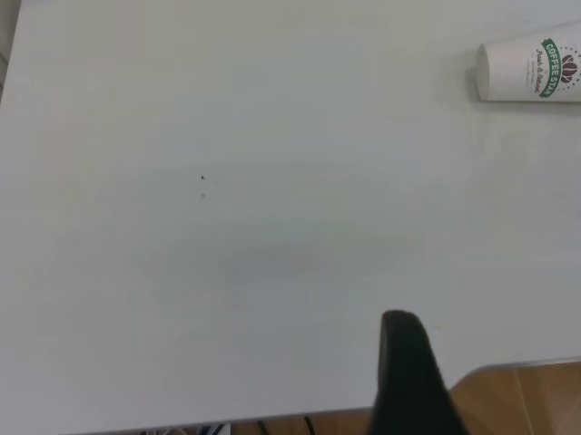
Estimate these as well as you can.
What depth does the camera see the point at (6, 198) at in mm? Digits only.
542
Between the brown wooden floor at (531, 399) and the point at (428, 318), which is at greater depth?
brown wooden floor at (531, 399)
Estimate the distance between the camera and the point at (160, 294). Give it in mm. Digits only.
497
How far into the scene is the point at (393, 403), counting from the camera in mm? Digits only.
89
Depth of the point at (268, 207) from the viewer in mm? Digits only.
535
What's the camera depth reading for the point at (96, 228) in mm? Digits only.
527
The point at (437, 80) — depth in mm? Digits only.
602
